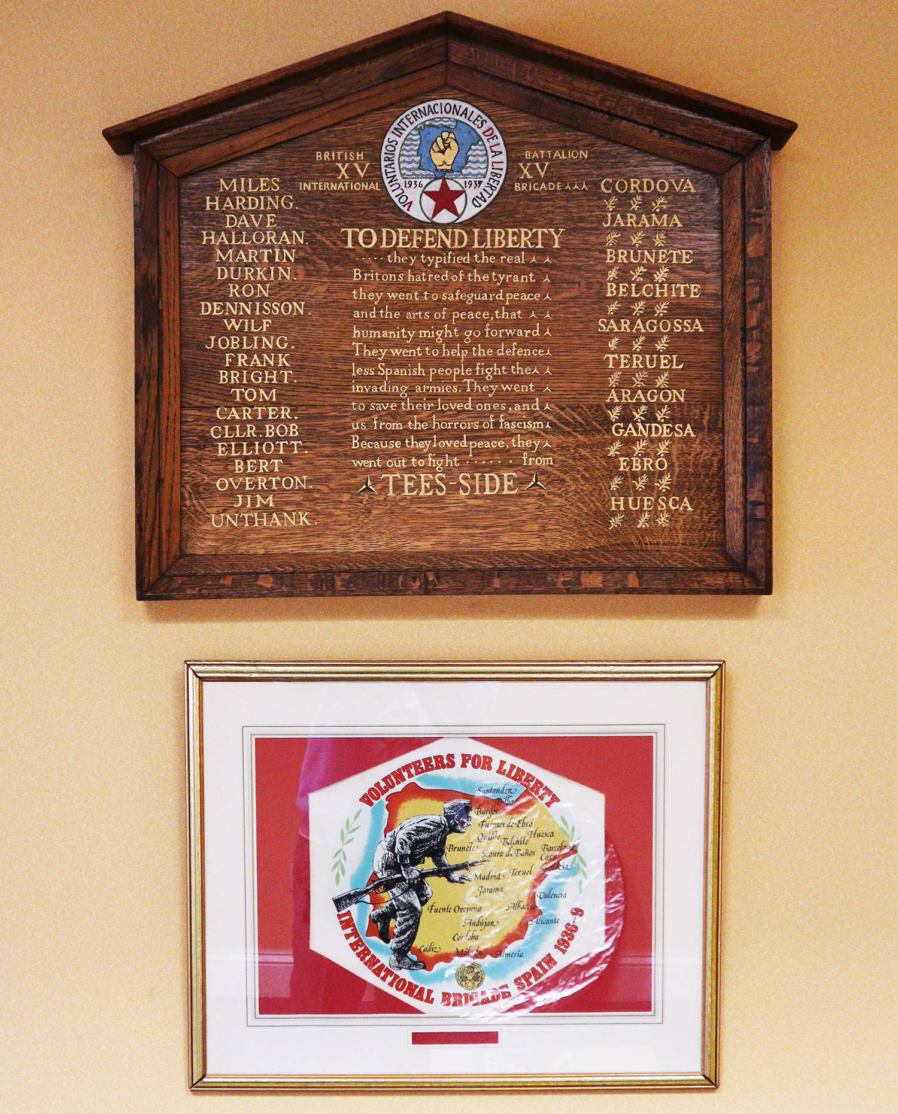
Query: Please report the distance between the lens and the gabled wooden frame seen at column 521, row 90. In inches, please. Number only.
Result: 45.1
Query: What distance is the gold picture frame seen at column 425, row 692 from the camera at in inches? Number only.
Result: 45.9
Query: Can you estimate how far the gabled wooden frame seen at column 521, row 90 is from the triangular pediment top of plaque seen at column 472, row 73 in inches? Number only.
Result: 2.3
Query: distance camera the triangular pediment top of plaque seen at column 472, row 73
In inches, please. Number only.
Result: 45.1
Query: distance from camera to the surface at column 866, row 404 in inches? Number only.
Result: 46.5
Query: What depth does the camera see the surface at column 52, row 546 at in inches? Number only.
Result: 46.5
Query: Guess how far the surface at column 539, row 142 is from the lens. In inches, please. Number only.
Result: 45.3
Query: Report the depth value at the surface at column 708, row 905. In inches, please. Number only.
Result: 46.0
